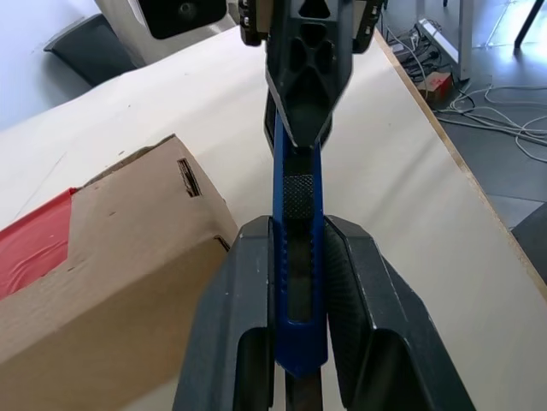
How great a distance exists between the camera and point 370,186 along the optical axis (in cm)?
20.4

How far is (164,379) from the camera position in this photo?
0.139 metres

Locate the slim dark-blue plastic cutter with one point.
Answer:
(295, 214)

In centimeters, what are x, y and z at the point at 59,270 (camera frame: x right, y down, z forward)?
(-9.4, 2.8, 14.7)

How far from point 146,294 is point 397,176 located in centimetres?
15.3

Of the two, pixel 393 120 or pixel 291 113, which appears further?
pixel 393 120

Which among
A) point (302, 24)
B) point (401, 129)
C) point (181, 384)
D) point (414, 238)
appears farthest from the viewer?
point (401, 129)

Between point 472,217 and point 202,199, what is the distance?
0.417ft

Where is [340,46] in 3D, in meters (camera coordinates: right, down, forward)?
(0.021, -0.051, 0.106)

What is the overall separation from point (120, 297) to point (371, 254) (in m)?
0.091

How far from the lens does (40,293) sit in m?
0.140

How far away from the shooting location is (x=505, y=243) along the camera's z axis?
144 millimetres

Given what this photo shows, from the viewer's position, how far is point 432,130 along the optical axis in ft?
0.725

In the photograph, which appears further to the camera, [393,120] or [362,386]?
[393,120]

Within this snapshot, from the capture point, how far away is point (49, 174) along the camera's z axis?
1.452ft

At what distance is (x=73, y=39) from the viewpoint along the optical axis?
89.6 cm

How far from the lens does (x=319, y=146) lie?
0.356ft
